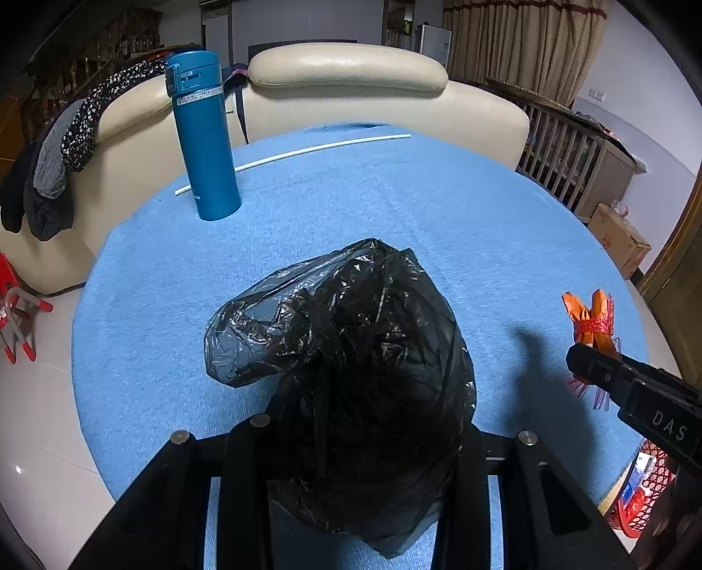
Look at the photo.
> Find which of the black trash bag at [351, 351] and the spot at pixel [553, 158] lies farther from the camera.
the spot at pixel [553, 158]
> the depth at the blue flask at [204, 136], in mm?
224 mm
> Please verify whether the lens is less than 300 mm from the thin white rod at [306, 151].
nope
